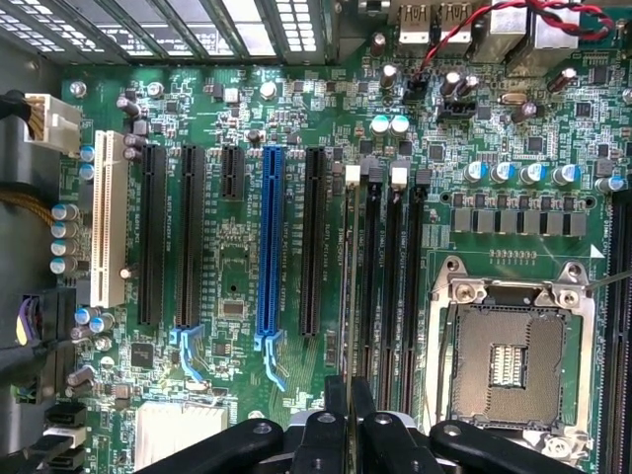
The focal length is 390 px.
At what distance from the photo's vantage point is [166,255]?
0.199 metres

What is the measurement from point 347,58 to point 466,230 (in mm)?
102

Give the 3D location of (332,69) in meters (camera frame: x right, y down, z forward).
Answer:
(0.008, -0.085, 0.191)

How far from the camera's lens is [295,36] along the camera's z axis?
0.542ft

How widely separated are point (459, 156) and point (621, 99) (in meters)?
0.078

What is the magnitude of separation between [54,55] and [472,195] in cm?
21.7

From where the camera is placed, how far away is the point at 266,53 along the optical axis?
0.605ft

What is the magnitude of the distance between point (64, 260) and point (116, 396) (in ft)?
0.249

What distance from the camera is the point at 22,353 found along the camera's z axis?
0.480 ft

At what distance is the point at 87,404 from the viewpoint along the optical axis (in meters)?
0.204

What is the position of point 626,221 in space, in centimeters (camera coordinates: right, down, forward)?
(14.4, -0.9, 17.7)

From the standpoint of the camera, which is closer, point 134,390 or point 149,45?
point 149,45

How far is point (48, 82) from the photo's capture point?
19.9 centimetres

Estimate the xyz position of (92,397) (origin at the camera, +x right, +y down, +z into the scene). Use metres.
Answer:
(-0.118, 0.083, 0.204)

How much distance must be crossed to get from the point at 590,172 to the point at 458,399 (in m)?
0.125

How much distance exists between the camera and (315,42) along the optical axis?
6.74 inches

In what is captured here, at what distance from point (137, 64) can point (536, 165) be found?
202mm

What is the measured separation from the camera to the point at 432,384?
0.188 meters

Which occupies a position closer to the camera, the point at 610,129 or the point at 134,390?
the point at 610,129

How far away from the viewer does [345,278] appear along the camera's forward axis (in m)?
0.191
